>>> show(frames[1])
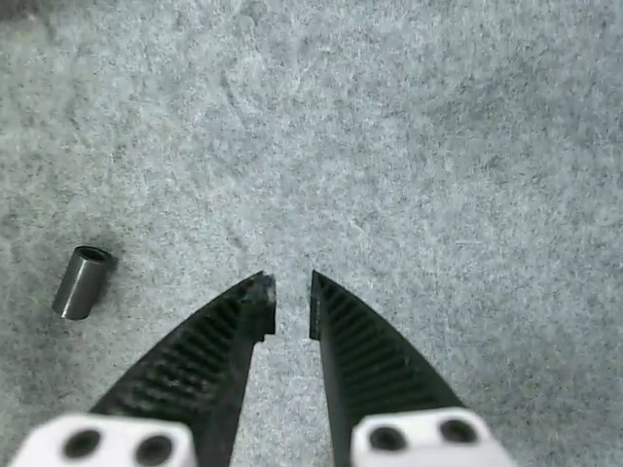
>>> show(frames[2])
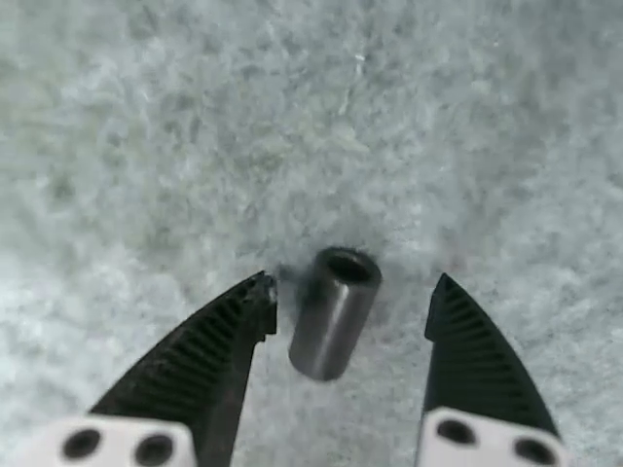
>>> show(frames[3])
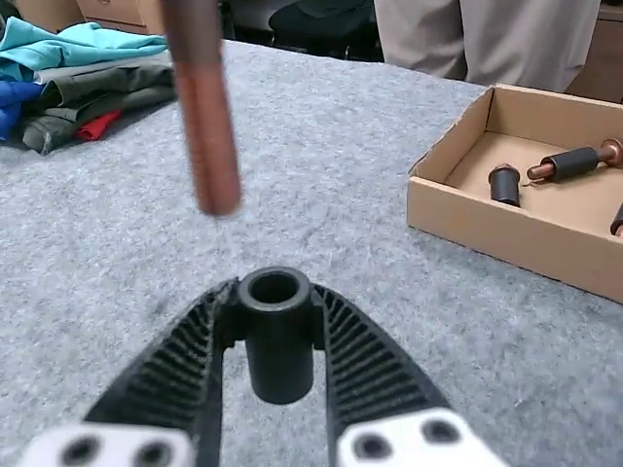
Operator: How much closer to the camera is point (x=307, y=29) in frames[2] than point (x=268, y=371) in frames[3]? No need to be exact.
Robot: 37 mm
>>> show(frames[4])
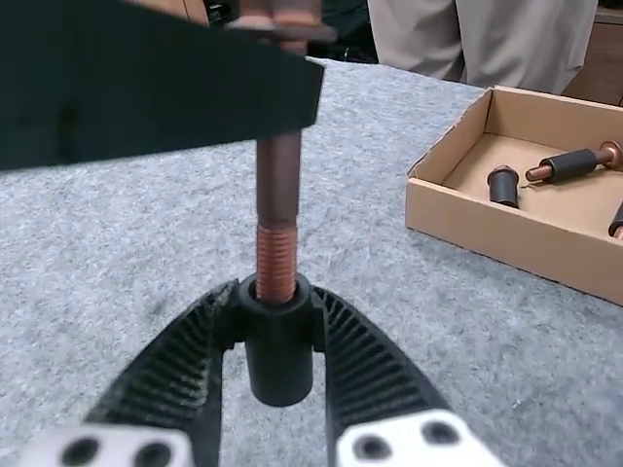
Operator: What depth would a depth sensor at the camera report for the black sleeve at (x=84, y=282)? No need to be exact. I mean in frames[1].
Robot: 218 mm
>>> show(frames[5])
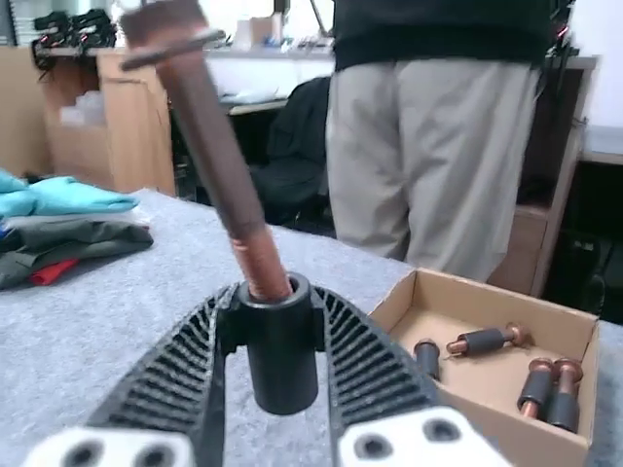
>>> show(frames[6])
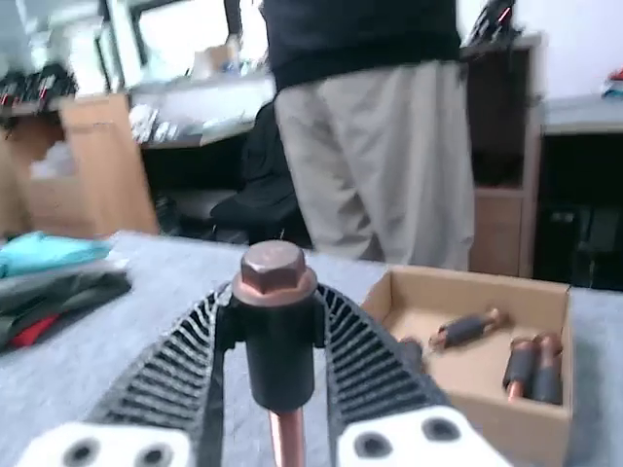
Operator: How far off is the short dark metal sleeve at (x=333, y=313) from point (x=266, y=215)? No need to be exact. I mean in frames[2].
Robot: 30 mm
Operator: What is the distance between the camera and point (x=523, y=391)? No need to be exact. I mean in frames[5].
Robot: 314 mm
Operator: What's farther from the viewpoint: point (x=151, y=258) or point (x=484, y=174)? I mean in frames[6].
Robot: Point (x=484, y=174)
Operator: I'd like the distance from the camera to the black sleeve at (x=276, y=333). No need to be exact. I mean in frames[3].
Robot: 119 mm
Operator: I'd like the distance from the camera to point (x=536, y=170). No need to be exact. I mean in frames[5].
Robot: 1245 mm
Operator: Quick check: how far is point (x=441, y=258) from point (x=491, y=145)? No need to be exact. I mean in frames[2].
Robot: 33 mm
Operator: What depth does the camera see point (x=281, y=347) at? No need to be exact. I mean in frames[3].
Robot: 122 mm
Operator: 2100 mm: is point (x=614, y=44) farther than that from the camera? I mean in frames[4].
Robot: No
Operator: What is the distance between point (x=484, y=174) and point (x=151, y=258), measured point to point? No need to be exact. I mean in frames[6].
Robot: 952 mm
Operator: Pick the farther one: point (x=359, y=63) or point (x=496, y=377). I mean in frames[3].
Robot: Point (x=359, y=63)
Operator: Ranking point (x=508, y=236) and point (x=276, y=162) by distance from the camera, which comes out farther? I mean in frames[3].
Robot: Point (x=276, y=162)
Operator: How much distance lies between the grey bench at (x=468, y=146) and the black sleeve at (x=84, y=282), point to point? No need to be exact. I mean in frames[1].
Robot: 196 mm
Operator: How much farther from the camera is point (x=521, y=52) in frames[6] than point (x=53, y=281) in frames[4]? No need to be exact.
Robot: 846 mm
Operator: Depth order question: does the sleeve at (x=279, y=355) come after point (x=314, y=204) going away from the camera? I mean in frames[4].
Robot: No
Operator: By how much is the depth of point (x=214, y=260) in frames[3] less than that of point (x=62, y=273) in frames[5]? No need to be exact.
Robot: 174 mm
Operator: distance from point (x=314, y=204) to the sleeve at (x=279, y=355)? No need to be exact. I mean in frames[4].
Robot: 222 mm
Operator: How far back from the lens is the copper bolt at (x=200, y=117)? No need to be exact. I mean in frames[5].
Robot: 99 mm
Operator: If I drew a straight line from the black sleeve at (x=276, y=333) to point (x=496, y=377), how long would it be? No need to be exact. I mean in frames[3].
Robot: 148 mm
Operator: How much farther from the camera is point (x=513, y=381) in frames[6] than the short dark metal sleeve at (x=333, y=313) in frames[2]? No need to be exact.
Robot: 196 mm
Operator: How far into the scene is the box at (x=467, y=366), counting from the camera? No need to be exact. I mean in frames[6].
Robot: 349 mm
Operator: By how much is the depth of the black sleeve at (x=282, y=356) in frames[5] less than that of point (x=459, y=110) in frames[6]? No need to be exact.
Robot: 583 mm
